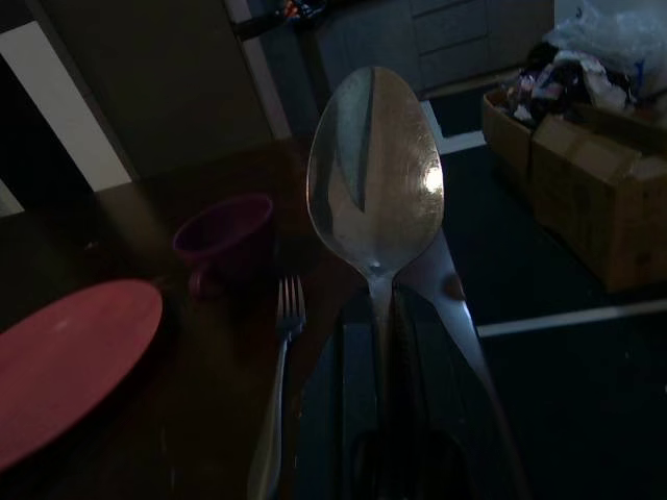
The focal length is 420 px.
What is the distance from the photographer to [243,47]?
102.8cm

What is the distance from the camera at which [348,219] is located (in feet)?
0.404

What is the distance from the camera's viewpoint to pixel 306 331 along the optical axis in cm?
29.5

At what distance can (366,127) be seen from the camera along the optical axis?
0.126 metres

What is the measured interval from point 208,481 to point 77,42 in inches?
47.15

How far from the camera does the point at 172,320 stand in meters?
0.354

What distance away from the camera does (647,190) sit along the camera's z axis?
89.3cm

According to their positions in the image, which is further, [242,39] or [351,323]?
[242,39]

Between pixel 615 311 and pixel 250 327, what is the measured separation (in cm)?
102.6

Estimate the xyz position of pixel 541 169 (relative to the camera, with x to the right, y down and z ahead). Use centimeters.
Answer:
(60.5, -21.9, 123.1)

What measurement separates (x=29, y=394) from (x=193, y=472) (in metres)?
0.181

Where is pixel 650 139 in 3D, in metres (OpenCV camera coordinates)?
(0.712, -0.236, 0.945)

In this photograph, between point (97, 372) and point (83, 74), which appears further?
point (83, 74)

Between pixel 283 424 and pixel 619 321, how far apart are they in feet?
3.387

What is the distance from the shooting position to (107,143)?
1164mm

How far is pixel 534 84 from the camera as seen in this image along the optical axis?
1.288 m

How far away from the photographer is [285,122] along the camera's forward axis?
113.0cm

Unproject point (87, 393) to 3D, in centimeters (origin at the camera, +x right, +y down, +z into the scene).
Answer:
(-17.3, 10.5, 29.3)

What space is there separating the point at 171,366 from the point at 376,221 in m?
0.244

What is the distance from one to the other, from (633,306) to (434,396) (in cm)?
118.2

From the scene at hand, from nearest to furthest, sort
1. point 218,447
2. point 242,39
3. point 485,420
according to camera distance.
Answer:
point 485,420 < point 218,447 < point 242,39

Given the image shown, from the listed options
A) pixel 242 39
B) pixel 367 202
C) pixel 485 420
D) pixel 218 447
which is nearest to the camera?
pixel 485 420
